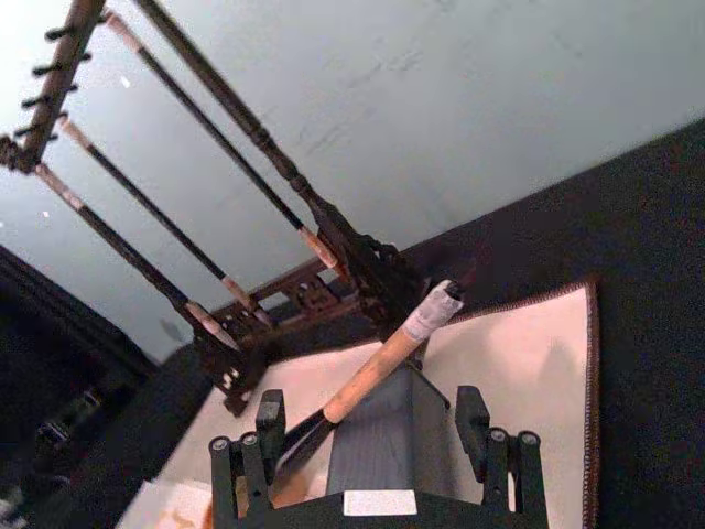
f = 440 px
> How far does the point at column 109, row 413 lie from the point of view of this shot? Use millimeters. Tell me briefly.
997 mm, roughly.
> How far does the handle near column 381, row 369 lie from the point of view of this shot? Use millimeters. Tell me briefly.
231 mm, roughly.
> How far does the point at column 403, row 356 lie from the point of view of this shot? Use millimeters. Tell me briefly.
225 mm, roughly.
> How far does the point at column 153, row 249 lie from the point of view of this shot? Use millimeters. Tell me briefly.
750 mm, roughly.
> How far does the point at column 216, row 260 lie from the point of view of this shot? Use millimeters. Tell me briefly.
702 mm, roughly.
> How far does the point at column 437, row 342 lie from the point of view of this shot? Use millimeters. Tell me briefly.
342 mm, roughly.
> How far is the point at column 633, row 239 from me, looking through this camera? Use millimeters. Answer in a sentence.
I'd estimate 280 mm.
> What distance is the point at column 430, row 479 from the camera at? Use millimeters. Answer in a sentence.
I'd estimate 215 mm.
